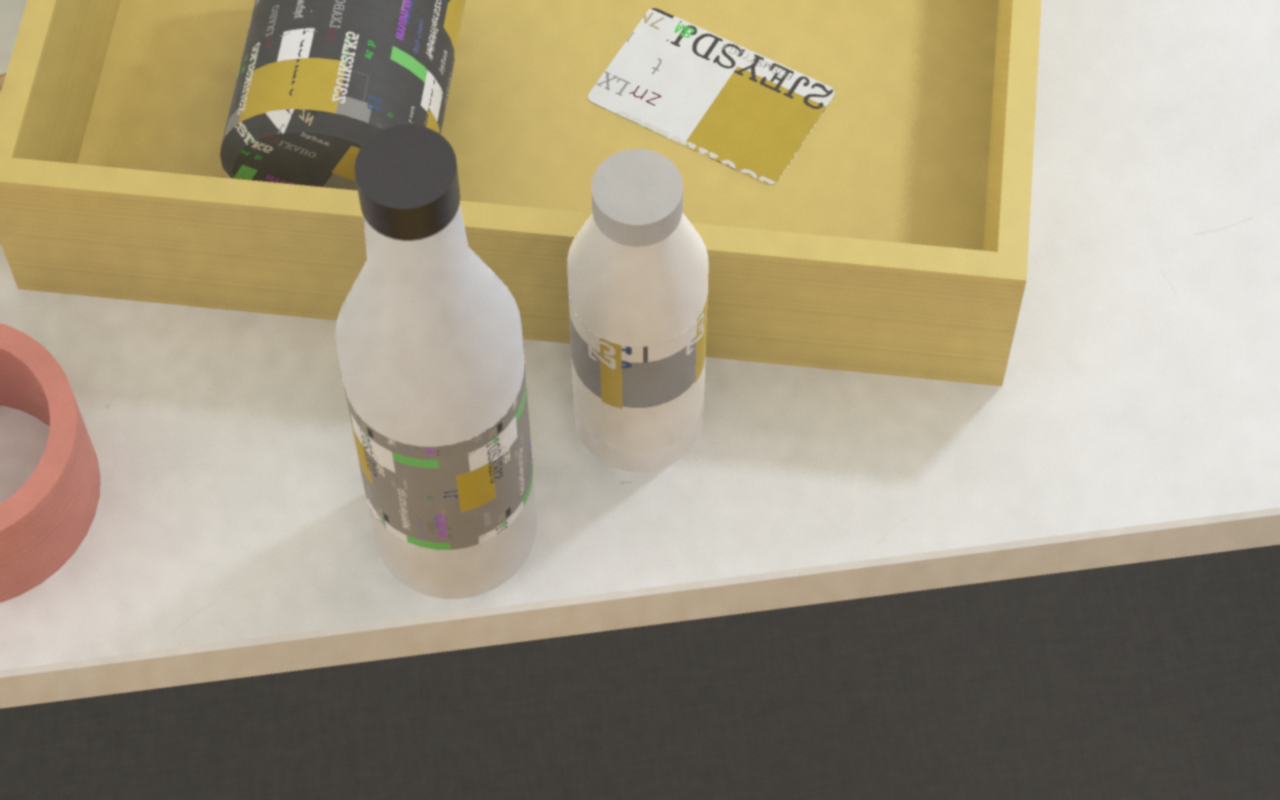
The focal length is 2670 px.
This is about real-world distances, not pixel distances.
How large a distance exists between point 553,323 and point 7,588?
0.223 m

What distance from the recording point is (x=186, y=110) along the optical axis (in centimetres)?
107.0

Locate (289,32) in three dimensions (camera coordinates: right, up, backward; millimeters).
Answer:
(-130, 137, -994)

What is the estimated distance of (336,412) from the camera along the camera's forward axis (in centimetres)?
100.5

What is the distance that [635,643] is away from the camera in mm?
1988

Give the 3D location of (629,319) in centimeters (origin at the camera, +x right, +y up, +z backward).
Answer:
(-0.4, 2.7, -89.9)

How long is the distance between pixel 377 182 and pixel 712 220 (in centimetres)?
28.6

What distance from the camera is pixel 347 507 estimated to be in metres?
0.985

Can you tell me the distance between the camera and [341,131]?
975 mm

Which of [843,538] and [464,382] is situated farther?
[843,538]

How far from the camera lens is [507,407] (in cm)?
87.1

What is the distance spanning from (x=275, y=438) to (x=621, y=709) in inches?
39.12

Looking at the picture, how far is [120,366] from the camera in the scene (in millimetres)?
1015

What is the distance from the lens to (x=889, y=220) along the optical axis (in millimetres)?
1043

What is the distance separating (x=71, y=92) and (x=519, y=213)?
203 mm

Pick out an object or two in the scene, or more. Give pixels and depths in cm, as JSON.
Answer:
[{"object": "card", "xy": [712, 96], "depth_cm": 107.2}]

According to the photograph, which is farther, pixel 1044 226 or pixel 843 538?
pixel 1044 226

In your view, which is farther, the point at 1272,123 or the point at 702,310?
the point at 1272,123
